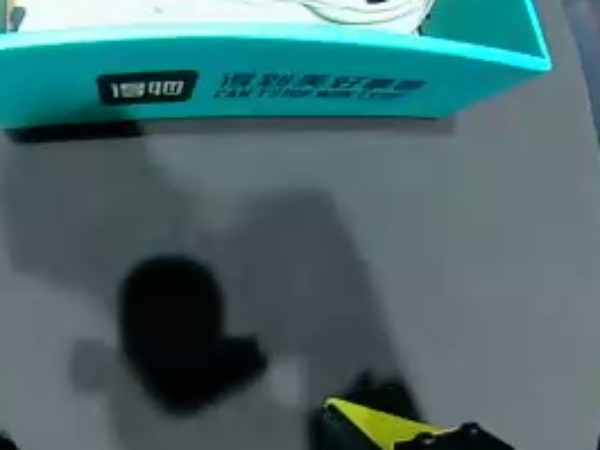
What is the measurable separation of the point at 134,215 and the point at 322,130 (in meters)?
0.160

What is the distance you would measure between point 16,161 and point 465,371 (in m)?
0.415

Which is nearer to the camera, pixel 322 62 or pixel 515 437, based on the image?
pixel 322 62

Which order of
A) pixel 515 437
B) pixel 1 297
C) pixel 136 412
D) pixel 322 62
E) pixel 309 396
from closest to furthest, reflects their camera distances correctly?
pixel 322 62 → pixel 1 297 → pixel 136 412 → pixel 309 396 → pixel 515 437

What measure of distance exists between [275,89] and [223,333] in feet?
0.569

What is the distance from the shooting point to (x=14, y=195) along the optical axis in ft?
0.959

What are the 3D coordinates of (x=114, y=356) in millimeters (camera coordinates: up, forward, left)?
(-93, 310, 127)

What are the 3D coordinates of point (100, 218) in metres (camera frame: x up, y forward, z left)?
(0.005, 0.313, 0.138)

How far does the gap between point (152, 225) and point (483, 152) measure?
12.22 inches

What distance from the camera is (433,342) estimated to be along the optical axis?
1.314ft

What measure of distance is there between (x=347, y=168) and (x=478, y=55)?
15.0cm

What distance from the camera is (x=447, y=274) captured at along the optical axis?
1.342ft

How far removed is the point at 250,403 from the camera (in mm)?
342

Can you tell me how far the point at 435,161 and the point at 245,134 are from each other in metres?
0.173

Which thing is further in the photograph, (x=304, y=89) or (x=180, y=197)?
(x=180, y=197)

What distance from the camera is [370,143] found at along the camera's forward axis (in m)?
0.390

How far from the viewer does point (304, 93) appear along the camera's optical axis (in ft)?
1.022

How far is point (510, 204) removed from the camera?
444 mm

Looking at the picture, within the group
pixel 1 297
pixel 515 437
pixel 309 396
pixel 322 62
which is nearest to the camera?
pixel 322 62

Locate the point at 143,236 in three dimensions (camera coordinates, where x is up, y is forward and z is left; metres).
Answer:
(-0.008, 0.323, 0.109)

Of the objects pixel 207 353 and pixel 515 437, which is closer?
pixel 207 353

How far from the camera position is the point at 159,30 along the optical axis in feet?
0.648

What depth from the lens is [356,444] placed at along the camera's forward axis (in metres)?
0.100
